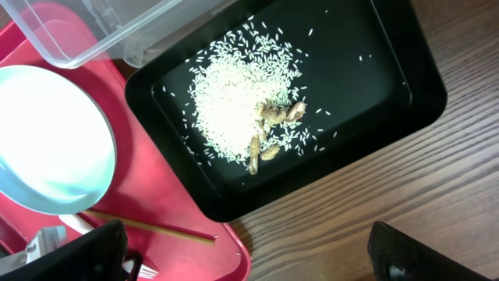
[request] Should the TCP slide left or right to align with the red tray at (146, 197)?
[reply] Left
[request] How much approach distance remains between the fingertips and the wooden stick at (134, 223)?
[reply] 19.1 cm
[request] Could you work out how far sideways the hand must move to line up with the wooden stick at (134, 223)?
[reply] 15.4 cm left
[request] Tell me whether the jaws would still fall short of the red tray at (146, 197) once pushed 8 cm along their axis.
[reply] Yep
[request] Estimate depth: the white fork at (72, 219).
[reply] 33.9 cm
[request] Tell me whether the white fork at (72, 219) sits left of the fingers.
[reply] Yep
